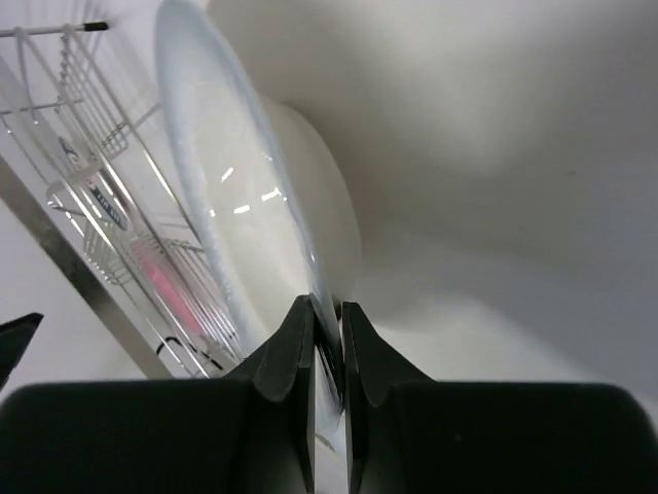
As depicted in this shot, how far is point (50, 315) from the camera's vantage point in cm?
93.0

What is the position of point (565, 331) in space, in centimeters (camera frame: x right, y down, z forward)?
(7.3, 2.5, 12.8)

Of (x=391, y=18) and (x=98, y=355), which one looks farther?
(x=98, y=355)

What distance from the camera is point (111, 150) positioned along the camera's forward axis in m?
0.473

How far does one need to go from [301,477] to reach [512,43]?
0.106m

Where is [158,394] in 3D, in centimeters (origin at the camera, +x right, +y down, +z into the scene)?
(-1.5, 1.2, 3.3)

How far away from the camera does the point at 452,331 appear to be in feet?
0.569

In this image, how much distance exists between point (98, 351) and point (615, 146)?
1155 mm

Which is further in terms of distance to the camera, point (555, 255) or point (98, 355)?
point (98, 355)

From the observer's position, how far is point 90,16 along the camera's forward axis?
10.92 inches

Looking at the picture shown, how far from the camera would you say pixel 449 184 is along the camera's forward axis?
5.04 inches

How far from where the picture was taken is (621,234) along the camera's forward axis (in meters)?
0.098

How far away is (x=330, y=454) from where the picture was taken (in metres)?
0.552

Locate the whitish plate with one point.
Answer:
(247, 196)

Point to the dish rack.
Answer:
[72, 196]

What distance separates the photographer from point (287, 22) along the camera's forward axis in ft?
0.457

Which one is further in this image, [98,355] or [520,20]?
[98,355]

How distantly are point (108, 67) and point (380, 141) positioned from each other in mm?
276

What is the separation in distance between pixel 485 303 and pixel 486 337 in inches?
0.74
